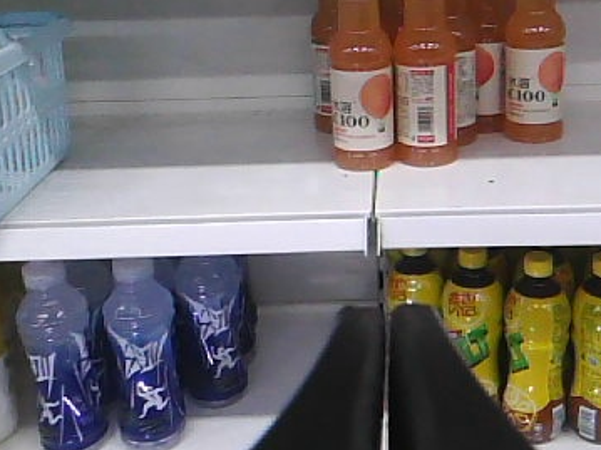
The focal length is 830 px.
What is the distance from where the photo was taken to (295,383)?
103.5 cm

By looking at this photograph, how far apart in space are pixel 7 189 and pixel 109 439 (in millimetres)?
330

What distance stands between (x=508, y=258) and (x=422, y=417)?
81.3 cm

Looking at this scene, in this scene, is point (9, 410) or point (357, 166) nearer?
point (357, 166)

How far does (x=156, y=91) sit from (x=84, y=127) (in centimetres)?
10.2

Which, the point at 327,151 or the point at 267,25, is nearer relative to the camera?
the point at 327,151

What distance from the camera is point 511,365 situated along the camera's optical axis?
87.7 centimetres

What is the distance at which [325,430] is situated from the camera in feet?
0.277

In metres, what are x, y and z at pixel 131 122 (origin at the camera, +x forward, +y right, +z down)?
(1.042, -0.208, -0.127)

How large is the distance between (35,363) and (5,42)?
34.2cm

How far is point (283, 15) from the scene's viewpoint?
1.024 m

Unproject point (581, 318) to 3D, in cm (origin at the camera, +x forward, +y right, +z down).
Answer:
(83.5, 28.7, 9.7)

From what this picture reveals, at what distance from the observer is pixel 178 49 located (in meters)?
1.055

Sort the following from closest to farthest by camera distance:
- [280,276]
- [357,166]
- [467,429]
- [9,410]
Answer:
[467,429]
[357,166]
[9,410]
[280,276]

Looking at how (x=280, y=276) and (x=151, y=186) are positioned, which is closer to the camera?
(x=151, y=186)

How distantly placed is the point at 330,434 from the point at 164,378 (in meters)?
0.865

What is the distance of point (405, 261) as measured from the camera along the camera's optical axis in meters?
0.904

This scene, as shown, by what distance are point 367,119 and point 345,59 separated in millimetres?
64

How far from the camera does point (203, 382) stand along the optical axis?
995 mm

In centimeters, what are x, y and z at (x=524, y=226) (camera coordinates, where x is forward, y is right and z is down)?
(72.0, 19.8, 0.2)

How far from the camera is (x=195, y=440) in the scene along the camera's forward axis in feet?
3.135

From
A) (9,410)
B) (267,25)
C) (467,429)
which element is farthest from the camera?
(267,25)

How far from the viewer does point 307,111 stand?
1046mm
